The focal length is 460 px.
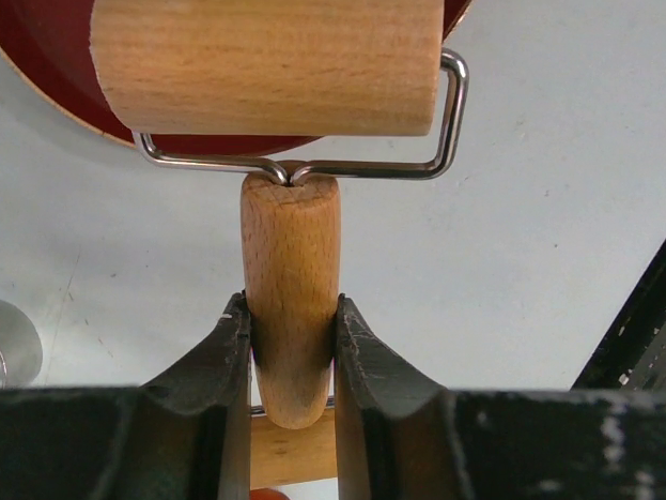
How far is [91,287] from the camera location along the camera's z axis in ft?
0.95

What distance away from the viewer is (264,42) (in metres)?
0.08

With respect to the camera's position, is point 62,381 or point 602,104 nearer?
point 602,104

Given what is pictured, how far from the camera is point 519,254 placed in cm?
26.8

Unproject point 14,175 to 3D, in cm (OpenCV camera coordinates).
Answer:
(-20.3, -4.8, 27.9)

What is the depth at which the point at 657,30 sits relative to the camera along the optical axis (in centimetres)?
24.4

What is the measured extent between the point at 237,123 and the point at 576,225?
235 mm

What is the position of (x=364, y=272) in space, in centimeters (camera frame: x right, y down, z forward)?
(1.8, 1.3, 27.6)

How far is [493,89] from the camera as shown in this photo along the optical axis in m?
0.25

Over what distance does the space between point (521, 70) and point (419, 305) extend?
14.1cm

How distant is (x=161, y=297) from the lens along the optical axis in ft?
0.94

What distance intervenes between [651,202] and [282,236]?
241 mm

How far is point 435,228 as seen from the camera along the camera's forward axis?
10.57 inches

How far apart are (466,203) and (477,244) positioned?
2.4cm

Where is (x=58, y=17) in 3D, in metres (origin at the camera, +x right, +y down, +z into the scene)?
(-0.161, -0.136, 0.258)

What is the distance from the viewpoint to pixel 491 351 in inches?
11.01

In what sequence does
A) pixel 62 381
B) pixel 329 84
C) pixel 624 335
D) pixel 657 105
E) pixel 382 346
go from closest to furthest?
pixel 329 84 < pixel 382 346 < pixel 657 105 < pixel 624 335 < pixel 62 381

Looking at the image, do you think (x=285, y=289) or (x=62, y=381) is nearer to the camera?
(x=285, y=289)

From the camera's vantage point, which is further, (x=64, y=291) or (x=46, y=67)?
(x=64, y=291)

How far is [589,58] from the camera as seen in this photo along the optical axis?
0.25 m

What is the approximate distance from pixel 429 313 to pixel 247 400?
7.80 inches

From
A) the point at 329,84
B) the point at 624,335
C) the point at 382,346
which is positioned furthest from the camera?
the point at 624,335

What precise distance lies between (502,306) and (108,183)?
0.25m
